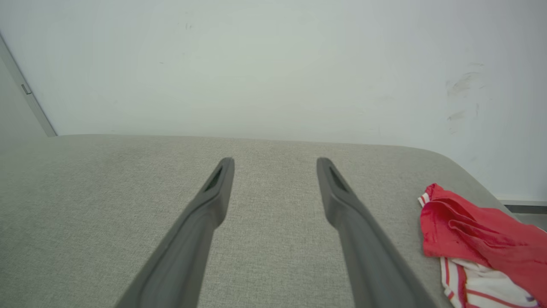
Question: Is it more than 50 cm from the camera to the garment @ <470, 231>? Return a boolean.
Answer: false

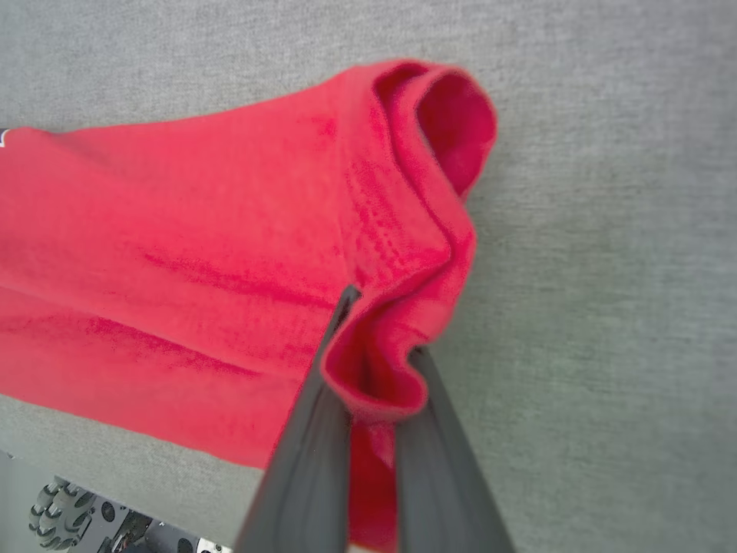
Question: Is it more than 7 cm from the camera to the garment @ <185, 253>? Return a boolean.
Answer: true

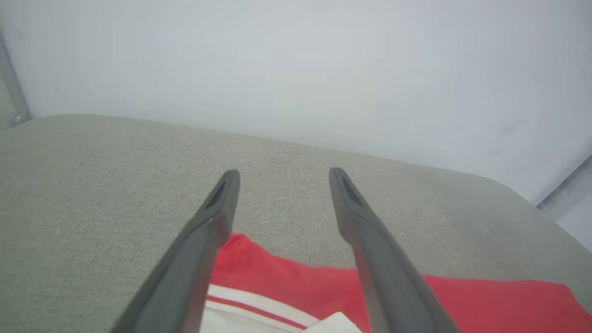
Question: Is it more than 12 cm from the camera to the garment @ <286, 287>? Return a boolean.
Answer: true

